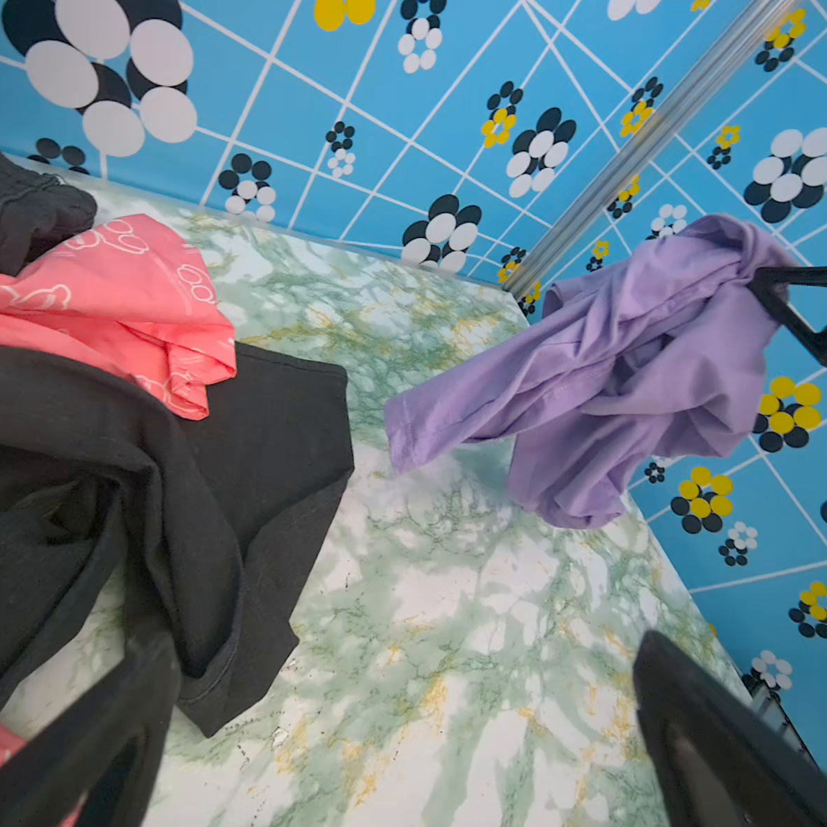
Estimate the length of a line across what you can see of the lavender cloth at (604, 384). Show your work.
True span ≈ 15.6 cm
Endpoints: (551, 288), (646, 458)
Span in the image = √((646 − 551)² + (458 − 288)²) = 195 px
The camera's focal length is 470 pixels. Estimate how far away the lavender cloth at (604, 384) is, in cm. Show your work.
Depth = focal length × true span / span in the image = 470 × 15.6 / 195 = 37.6 cm
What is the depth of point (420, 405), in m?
0.367
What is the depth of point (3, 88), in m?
0.435
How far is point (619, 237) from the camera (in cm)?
83.8
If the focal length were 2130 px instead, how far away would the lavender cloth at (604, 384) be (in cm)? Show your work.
Depth = focal length × true span / span in the image = 2130 × 15.6 / 195 = 170.4 cm
